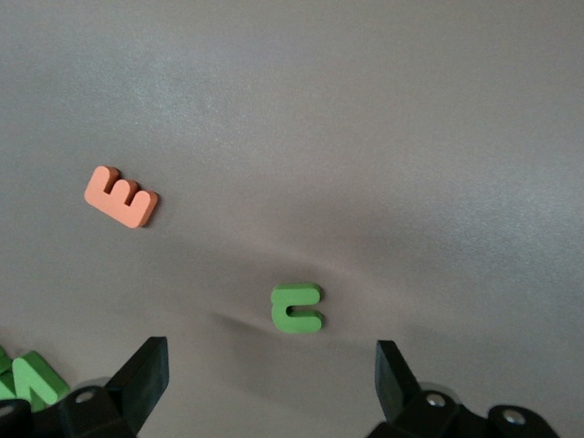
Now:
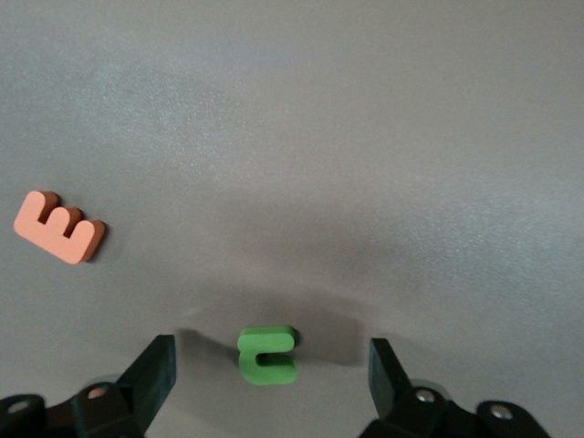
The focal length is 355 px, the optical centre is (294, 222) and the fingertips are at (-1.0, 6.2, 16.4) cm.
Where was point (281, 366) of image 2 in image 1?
[308, 317]
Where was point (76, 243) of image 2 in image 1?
[135, 210]
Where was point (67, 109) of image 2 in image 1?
[126, 96]
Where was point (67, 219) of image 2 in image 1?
[128, 190]
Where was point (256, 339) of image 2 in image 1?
[287, 294]
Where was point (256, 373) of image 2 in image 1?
[287, 323]
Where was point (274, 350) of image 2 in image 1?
[302, 303]
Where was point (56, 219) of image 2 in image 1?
[118, 190]
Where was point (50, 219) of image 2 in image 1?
[114, 190]
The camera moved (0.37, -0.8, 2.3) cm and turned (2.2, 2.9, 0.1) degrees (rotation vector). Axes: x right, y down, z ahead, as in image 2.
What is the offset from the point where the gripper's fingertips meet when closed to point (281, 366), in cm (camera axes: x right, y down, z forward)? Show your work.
Same point in image 1: (308, 317)
Lens distortion: small
Corrected for the turn = (308, 317) rotated by (-2.2, -2.9, -0.1) degrees = (290, 332)
Shift in y = 332 - 366 = -34 px
Pixels from centre = 332 - 222 = 110 px
Depth = (focal length * move down - pixels from centre * move ahead) / shift = (355 * (-0.8) - 110 * 2.3) / (-34) = (-284 - 253) / (-34) = -537 / (-34) = 15.8 cm
Right of the camera = (x - centre x) * depth / focal length = (281 - 294) * 15.8 / 355 = -0.6 cm
Down from the camera = (y - centre y) * depth / focal length = (366 - 222) * 15.8 / 355 = 6.4 cm
From the fingertips = (right, down, depth) - fingertips = (-0.6, 6.4, 15.8) - (-1.0, 6.2, 16.4) = (0.4, 0.2, -0.6) cm
If I closed now, would that point be between the fingertips? yes
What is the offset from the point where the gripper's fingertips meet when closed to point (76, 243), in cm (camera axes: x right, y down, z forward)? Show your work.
Same point in image 1: (135, 210)
Lens distortion: small
Corrected for the turn = (135, 210) rotated by (-2.2, -2.9, -0.1) degrees = (113, 224)
Shift in x = 113 - 76 = 37 px
Pixels from centre = 113 - 294 = -181 px
Depth = (focal length * move right - pixels from centre * move ahead) / shift = (355 * 0.37 - (-181) * 2.3) / 37 = (131.35 - (-416.3)) / 37 = 547.65 / 37 = 14.8 cm
Right of the camera = (x - centre x) * depth / focal length = (76 - 294) * 14.8 / 355 = -9.1 cm
Down from the camera = (y - centre y) * depth / focal length = (243 - 222) * 14.8 / 355 = 0.9 cm
From the fingertips = (right, down, depth) - fingertips = (-9.1, 0.9, 14.8) - (-1.0, 6.2, 16.4) = (-8.1, -5.3, -1.6) cm
If I closed now, would that point be between the fingertips? no
